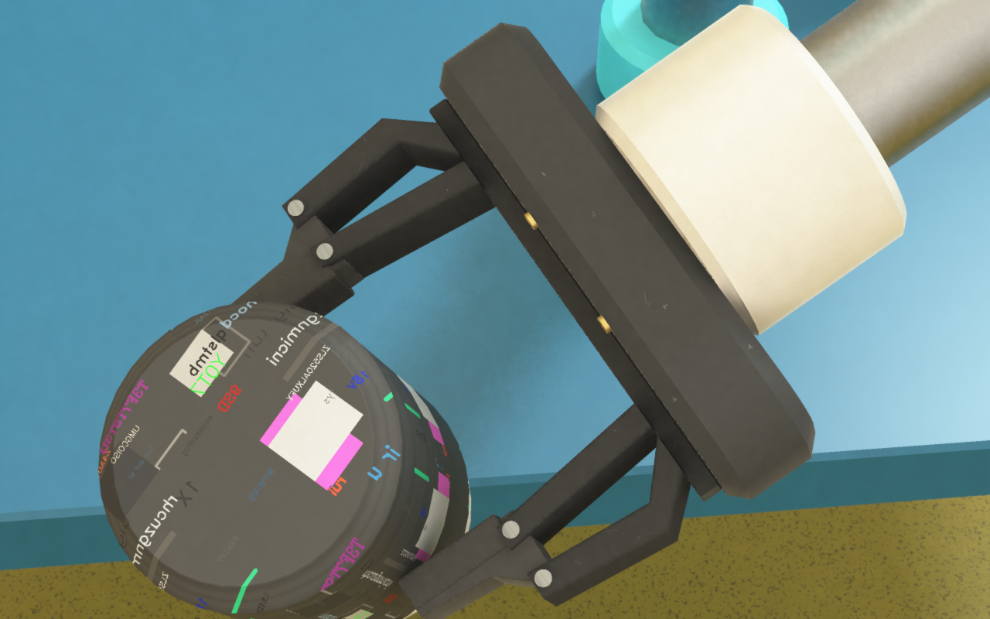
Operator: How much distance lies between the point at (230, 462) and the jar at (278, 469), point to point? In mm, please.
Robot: about 12 mm
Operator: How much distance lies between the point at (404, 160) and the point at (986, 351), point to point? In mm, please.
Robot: about 250 mm
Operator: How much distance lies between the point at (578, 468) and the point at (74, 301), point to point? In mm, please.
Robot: about 261 mm
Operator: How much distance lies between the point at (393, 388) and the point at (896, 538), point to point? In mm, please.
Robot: about 1137 mm
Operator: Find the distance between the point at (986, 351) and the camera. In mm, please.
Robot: about 733 mm
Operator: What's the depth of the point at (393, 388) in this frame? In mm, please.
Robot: about 524 mm
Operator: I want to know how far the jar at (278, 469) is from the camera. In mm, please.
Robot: about 513 mm
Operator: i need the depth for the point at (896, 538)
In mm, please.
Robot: about 1602 mm
